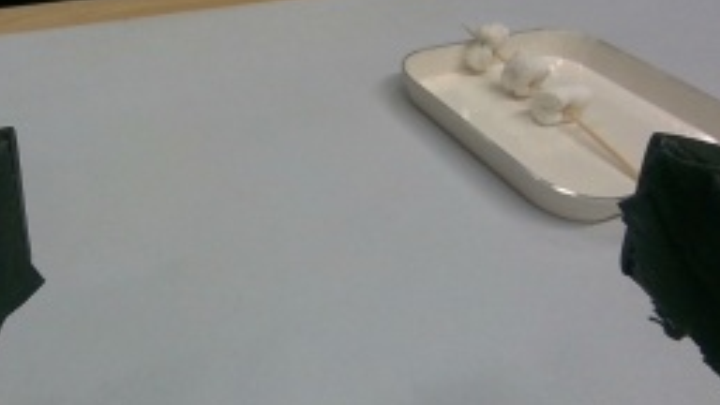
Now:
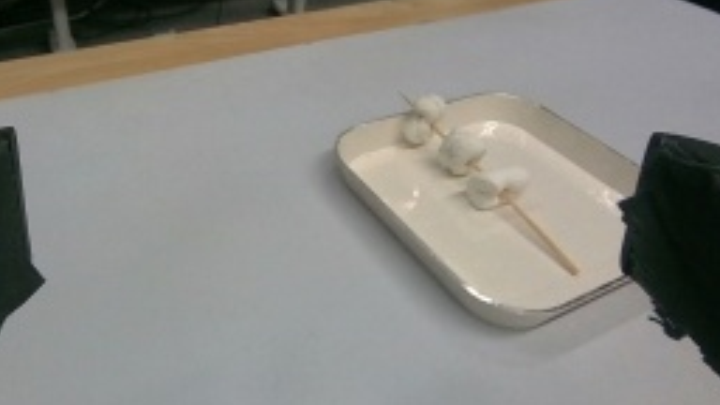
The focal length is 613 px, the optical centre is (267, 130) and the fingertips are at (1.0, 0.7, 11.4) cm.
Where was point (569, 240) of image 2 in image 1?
[632, 152]
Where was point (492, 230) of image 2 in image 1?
[555, 143]
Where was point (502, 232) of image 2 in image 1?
[565, 145]
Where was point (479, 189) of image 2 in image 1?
[542, 105]
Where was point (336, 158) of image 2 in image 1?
[402, 78]
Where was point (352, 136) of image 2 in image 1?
[418, 57]
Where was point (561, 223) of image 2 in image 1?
[623, 139]
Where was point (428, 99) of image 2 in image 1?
[491, 27]
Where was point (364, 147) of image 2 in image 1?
[429, 69]
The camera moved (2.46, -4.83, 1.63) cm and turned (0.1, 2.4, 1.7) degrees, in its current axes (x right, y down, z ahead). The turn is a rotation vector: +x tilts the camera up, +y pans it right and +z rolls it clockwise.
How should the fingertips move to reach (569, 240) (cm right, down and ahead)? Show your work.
Same point in image 1: (632, 152)
Lens distortion: small
Corrected for the turn = (632, 152) rotated by (-0.1, -2.4, -1.7) degrees = (599, 142)
Disparity in y = 142 − 240 = -98 px
Pixels from centre = 142 − 130 = 12 px
Depth = (focal length × move down − pixels from centre × move ahead) / disparity = (613 × (-4.83) − 12 × 1.63) / (-98) = (-2960.79 − 19.56) / (-98) = -2980.35 / (-98) = 30.4 cm
Right of the camera = (x − centre x) × depth / focal length = (569 − 267) × 30.4 / 613 = 15.0 cm
Down from the camera = (y − centre y) × depth / focal length = (240 − 130) × 30.4 / 613 = 5.5 cm
Offset = (right, down, depth) − fingertips = (15.0, 5.5, 30.4) − (1.0, 0.7, 11.4) = (14.0, 4.8, 19.0) cm
Would closing now pinch that exact spot? no
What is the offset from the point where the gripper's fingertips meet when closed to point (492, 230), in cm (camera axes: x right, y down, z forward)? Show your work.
Same point in image 1: (555, 143)
Lens distortion: small
Corrected for the turn = (555, 143) rotated by (-0.1, -2.4, -1.7) degrees = (525, 136)
Disparity in y = 136 − 230 = -94 px
Pixels from centre = 136 − 130 = 6 px
Depth = (focal length × move down − pixels from centre × move ahead) / disparity = (613 × (-4.83) − 6 × 1.63) / (-94) = (-2960.79 − 9.78) / (-94) = -2970.57 / (-94) = 31.6 cm
Right of the camera = (x − centre x) × depth / focal length = (492 − 267) × 31.6 / 613 = 11.6 cm
Down from the camera = (y − centre y) × depth / focal length = (230 − 130) × 31.6 / 613 = 5.2 cm
Offset = (right, down, depth) − fingertips = (11.6, 5.2, 31.6) − (1.0, 0.7, 11.4) = (10.6, 4.5, 20.2) cm
Would closing now pinch that exact spot? no
